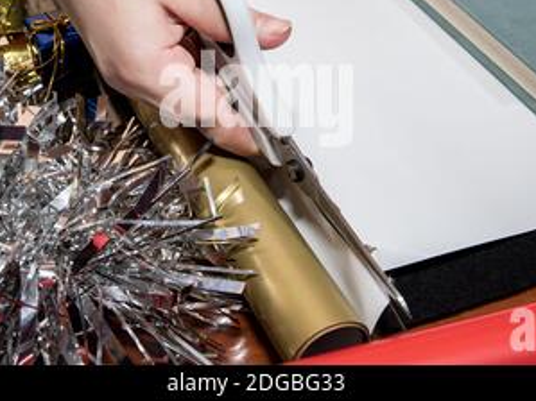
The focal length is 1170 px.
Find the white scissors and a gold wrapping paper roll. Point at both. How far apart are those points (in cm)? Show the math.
White scissors: pixel (266, 110), depth ≈ 54.1 cm
Gold wrapping paper roll: pixel (273, 255), depth ≈ 51.5 cm
Difference in the image plane ≈ 6.4 cm
Depth difference = 54.1 - 51.5 = 2.6 cm
Total distance = √(difference in the image plane² + depth difference²) = √(6.4² + 2.6²) = 6.9 cm
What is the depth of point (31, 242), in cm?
51.1
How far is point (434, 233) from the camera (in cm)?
54.9
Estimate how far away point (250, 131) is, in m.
0.55
